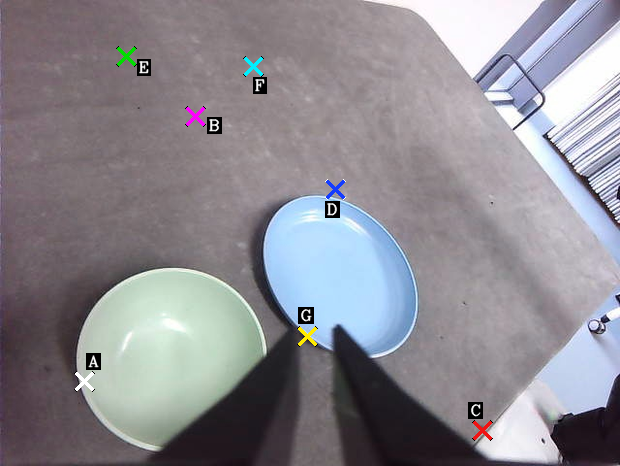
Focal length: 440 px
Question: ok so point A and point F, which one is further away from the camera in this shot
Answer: point F

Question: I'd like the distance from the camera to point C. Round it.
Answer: 0.50 metres

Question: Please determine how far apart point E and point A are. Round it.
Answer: 0.40 metres

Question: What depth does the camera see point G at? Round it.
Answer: 0.44 metres

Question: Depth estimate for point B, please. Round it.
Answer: 0.54 metres

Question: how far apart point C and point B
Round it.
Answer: 0.50 metres

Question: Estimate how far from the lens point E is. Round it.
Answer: 0.53 metres

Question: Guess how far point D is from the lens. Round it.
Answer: 0.60 metres

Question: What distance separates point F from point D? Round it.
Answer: 0.23 metres

